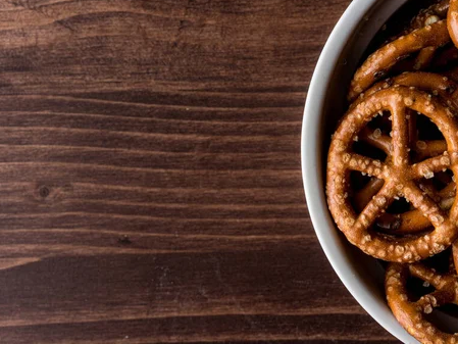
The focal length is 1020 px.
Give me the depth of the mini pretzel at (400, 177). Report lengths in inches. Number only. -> 10.1
